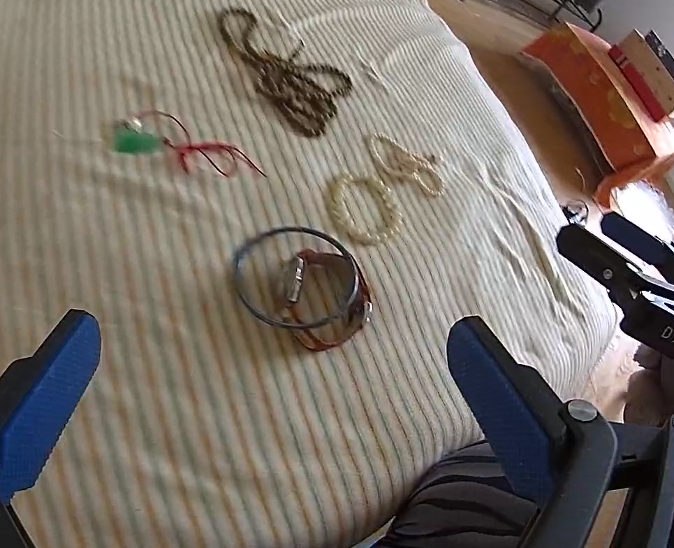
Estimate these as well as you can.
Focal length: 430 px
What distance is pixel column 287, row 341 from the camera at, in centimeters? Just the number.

24.6

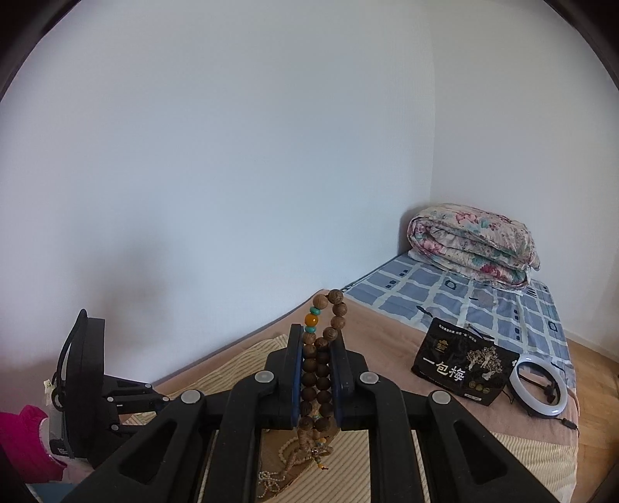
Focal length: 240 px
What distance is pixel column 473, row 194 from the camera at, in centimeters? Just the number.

125.5

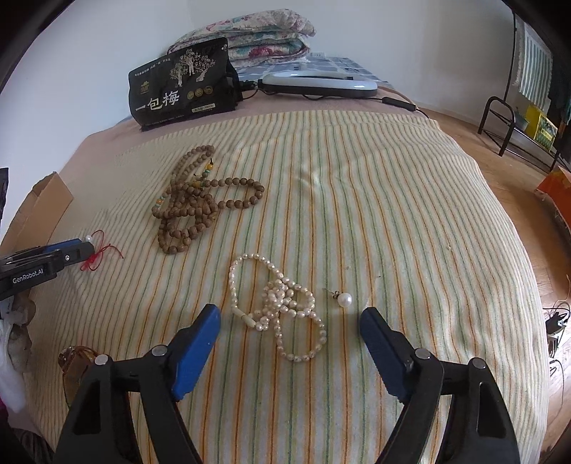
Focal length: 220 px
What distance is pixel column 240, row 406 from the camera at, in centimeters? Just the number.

9.2

